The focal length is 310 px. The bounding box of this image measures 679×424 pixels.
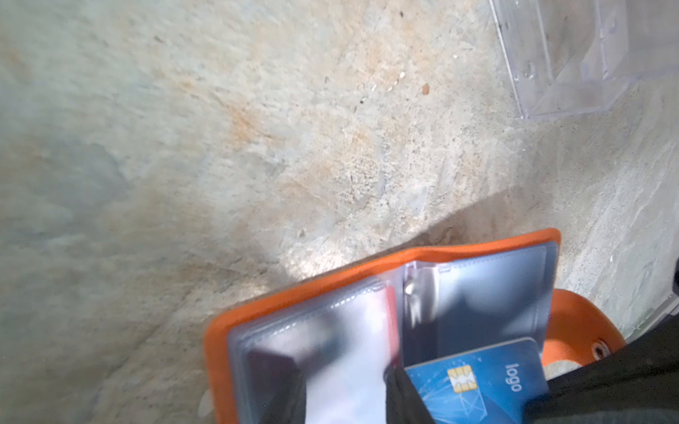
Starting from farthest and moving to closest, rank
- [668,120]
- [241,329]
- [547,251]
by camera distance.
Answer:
1. [668,120]
2. [547,251]
3. [241,329]

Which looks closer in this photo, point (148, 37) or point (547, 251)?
point (148, 37)

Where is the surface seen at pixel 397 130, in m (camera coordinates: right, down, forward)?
(0.020, -0.027, 0.110)

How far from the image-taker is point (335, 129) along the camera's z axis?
97mm

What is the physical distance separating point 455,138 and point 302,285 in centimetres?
8.2

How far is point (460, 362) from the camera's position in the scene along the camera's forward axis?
11.5 cm

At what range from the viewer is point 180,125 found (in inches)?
2.95

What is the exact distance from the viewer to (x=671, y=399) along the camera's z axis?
93mm

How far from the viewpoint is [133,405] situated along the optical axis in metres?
0.082

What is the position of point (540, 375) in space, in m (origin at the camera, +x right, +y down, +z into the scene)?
(0.073, 0.055, 0.113)

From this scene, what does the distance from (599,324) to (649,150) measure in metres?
0.207

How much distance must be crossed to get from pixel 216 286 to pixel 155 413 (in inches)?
1.37

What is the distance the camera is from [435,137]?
12.0 centimetres

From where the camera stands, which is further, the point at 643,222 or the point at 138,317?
the point at 643,222

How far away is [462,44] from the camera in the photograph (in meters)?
0.118

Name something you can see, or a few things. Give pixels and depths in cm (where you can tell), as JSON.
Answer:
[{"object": "blue credit card", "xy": [480, 386], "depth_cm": 11.5}, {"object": "clear acrylic rack", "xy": [592, 29]}]

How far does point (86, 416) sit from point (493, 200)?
0.531ft

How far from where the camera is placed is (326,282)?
0.103 m
